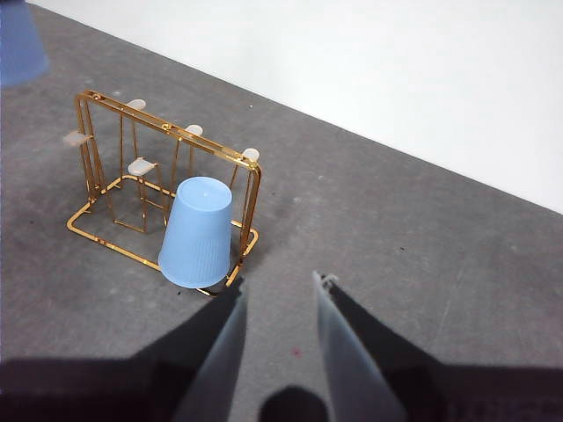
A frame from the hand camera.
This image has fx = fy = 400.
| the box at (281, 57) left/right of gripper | No box visible. |
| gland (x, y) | Gland not visible. |
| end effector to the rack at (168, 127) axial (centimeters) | 31.3 |
